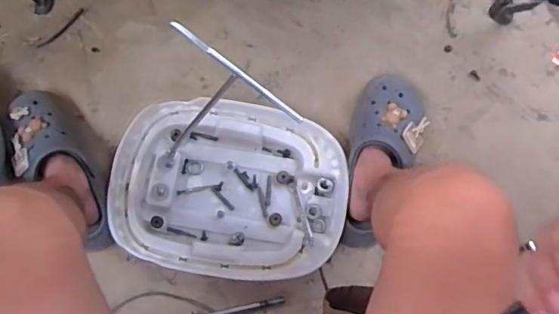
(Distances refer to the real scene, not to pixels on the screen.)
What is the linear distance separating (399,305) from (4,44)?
79.8 centimetres

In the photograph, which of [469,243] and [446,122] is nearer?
[469,243]

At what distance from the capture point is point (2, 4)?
89.9cm

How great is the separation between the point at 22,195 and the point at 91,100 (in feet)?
1.586

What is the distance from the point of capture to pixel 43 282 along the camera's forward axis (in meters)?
0.404

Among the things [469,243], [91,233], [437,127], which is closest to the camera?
[469,243]

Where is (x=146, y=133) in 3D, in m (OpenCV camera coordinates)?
(-0.213, -0.038, 0.842)

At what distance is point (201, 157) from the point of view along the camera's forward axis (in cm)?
84.8

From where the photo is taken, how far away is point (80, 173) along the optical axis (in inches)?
29.94

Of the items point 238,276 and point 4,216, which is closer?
point 4,216

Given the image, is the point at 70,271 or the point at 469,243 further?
the point at 70,271

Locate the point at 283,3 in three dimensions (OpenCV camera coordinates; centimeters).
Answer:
(0.7, -27.1, 93.1)

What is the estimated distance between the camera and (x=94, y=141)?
844mm

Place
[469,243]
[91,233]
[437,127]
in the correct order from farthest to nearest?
[437,127] > [91,233] > [469,243]

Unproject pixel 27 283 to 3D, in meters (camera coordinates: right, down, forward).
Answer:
(-0.191, 0.096, 0.401)

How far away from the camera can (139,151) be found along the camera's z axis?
83.9cm

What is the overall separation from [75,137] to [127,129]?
7.9 centimetres

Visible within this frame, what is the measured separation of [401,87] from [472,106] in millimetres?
143

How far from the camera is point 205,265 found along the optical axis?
2.607 ft

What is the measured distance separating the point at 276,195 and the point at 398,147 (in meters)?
0.204

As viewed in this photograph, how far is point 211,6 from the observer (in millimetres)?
928

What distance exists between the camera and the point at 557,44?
0.905 meters

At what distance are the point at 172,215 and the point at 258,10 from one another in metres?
0.386
